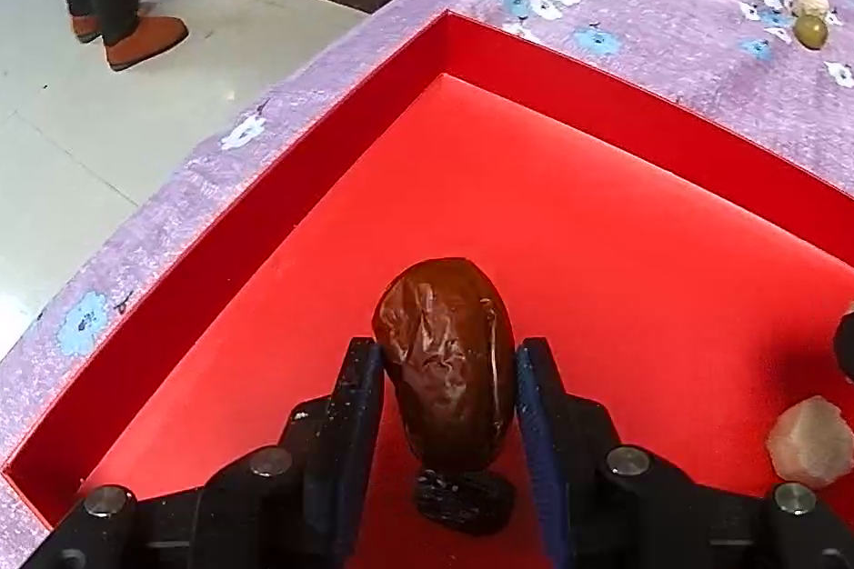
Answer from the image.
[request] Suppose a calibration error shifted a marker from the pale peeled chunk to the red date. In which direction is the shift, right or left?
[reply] left
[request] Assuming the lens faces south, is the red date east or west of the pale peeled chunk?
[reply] east
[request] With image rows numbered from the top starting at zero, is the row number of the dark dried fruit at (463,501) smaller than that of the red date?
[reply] no
